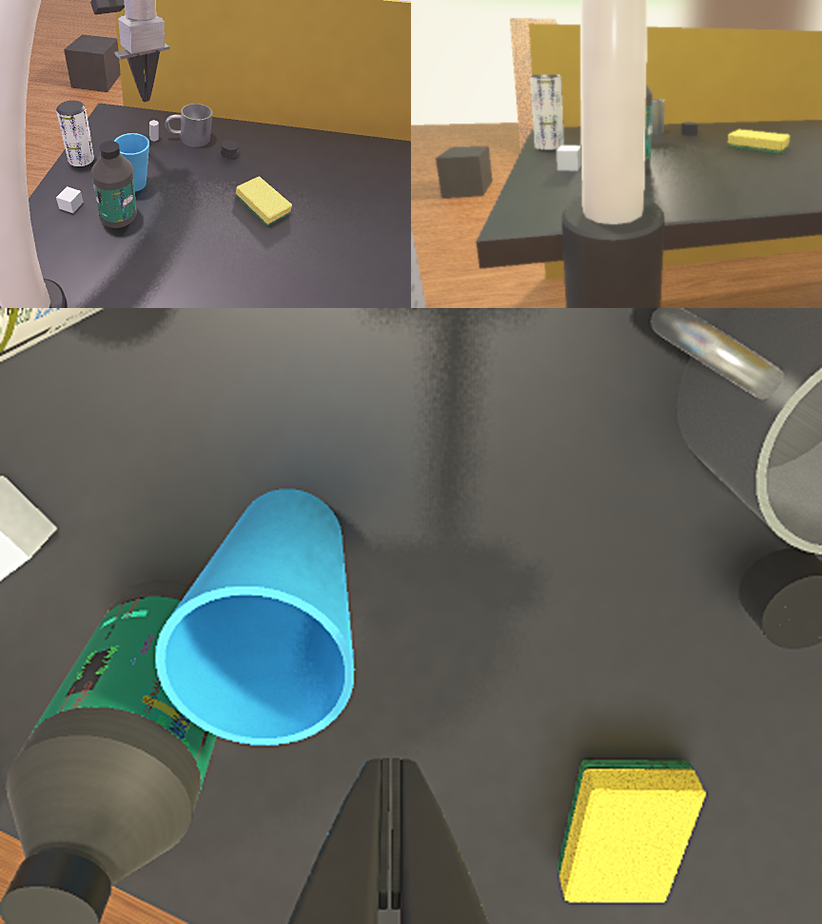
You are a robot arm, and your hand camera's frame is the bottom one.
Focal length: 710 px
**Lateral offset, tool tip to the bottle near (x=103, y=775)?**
Left by 3.8 inches.

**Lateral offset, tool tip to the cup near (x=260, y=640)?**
Left by 2.2 inches.

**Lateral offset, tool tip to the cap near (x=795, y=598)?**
Right by 6.9 inches.

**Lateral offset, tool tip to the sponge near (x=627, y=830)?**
Right by 5.1 inches.

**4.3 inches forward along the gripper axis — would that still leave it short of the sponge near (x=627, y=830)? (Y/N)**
Y.

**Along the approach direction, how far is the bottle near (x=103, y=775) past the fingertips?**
~1.9 inches.

